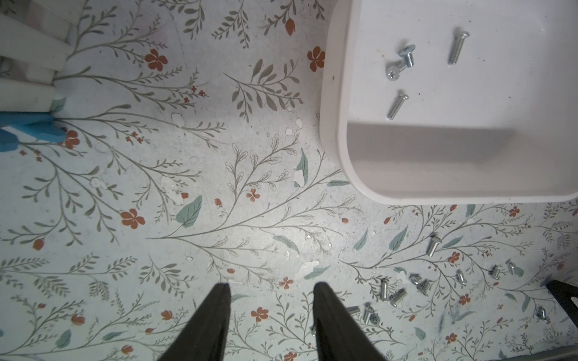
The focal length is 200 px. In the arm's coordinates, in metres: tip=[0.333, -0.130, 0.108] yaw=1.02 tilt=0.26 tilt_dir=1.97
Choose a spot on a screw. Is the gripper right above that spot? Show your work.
Screw: pixel (458, 41)
Where the gripper would land: (260, 205)
Offset right in the picture ~ 0.175 m
Offset up in the picture ~ 0.135 m
Picture right, in the arm's axes = (cos(yaw), sin(yaw)) = (cos(1.02), sin(1.02)) = (0.523, 0.852)
Picture up, in the arm's axes = (-sin(yaw), cos(yaw)) = (-0.852, 0.523)
Move = offset right * picture right + offset up * picture up = 0.175 * (0.523, 0.852) + 0.135 * (-0.852, 0.523) = (-0.023, 0.220) m
New position = tip + move = (0.333, -0.130) + (-0.023, 0.220) = (0.310, 0.090) m
Length of the move = sqrt((-0.023)**2 + 0.220**2) = 0.221 m
Lined up (within 0.02 m)? 0.221 >= 0.02, so no
